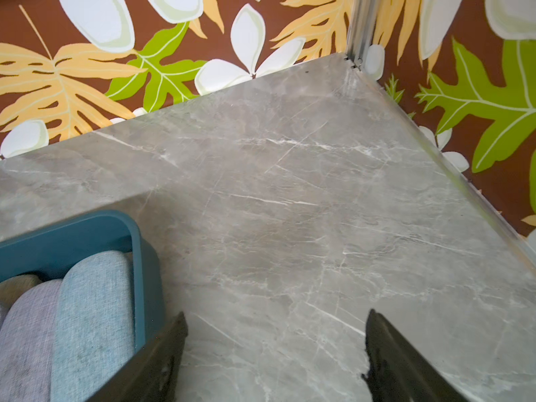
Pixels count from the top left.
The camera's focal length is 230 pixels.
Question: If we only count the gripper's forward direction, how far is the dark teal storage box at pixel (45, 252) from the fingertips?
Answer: Approx. 13.6 cm.

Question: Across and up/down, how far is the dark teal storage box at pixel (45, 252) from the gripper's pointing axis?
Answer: You'd move 25.3 cm to the left and 7.2 cm down.

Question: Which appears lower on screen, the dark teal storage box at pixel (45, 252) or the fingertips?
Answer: The fingertips are lower in the camera image.

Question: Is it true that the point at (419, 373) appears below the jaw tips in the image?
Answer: Yes.

